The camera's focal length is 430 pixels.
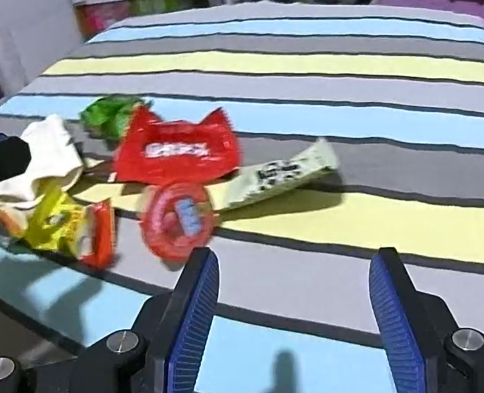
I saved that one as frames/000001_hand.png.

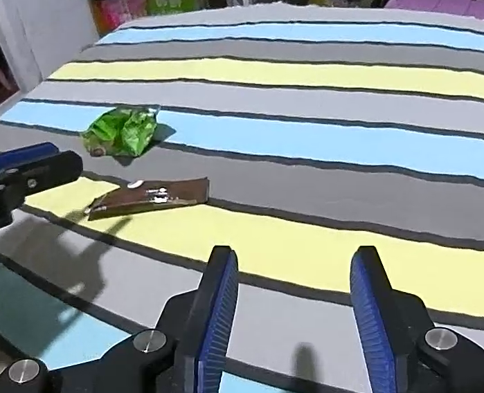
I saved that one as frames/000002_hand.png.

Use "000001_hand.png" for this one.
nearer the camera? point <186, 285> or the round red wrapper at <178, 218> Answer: point <186, 285>
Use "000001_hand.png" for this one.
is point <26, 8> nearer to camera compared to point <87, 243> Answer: no
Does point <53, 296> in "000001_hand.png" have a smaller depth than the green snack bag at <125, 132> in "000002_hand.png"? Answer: yes
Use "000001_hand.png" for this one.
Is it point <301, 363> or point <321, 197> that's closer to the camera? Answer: point <301, 363>
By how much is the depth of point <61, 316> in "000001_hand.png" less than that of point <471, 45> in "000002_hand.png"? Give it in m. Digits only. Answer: 0.14
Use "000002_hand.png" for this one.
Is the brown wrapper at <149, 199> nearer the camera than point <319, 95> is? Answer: yes
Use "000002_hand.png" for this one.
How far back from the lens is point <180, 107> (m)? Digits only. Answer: 0.40
